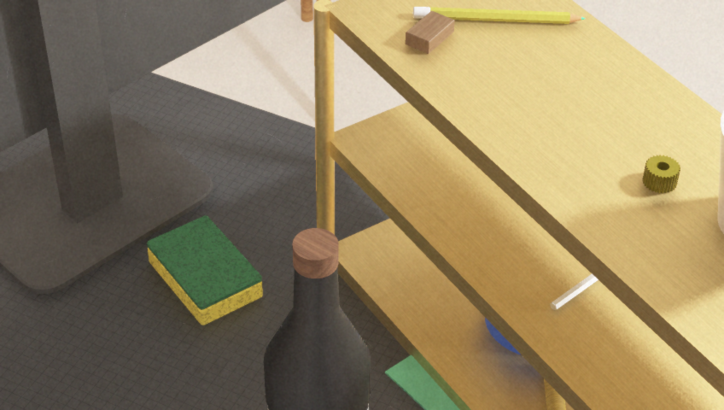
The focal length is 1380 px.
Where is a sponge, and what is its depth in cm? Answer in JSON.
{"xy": [205, 269], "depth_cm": 126.5}
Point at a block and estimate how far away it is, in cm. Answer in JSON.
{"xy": [429, 32], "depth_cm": 107.0}
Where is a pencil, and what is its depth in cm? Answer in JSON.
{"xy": [499, 14], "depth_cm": 109.6}
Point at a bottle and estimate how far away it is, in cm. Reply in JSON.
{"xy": [317, 338], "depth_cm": 93.5}
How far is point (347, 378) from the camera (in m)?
0.95
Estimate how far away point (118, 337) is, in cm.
123.9
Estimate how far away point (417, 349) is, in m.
1.21
